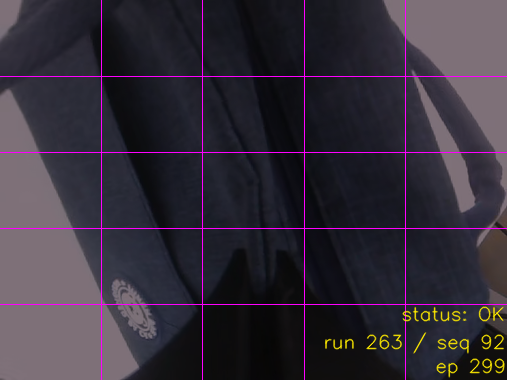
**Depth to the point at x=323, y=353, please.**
I'd say 68 mm.

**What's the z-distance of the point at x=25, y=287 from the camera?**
I'd say 256 mm.

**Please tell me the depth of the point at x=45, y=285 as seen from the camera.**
Looks like 258 mm.

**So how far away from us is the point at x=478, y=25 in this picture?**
The point at x=478, y=25 sits about 340 mm away.

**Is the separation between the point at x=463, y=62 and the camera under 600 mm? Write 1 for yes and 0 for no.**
1

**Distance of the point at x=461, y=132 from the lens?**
Depth: 335 mm.

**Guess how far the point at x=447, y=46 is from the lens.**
About 332 mm from the camera.

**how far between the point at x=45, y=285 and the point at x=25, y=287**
The distance is about 12 mm.

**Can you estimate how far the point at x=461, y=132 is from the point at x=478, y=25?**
Somewhere around 95 mm.

